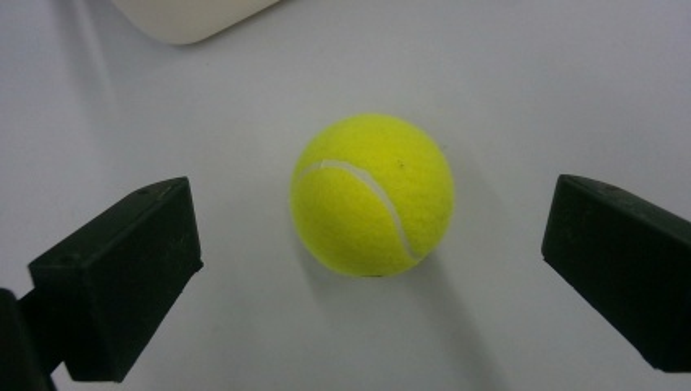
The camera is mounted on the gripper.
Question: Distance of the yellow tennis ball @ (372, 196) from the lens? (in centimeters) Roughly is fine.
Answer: 12 cm

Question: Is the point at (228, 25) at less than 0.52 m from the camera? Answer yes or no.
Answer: yes

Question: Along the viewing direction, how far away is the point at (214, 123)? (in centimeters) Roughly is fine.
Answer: 21 cm

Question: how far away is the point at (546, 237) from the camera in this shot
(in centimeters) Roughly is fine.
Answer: 9 cm

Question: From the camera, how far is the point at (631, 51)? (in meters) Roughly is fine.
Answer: 0.19 m

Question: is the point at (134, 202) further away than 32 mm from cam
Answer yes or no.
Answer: yes

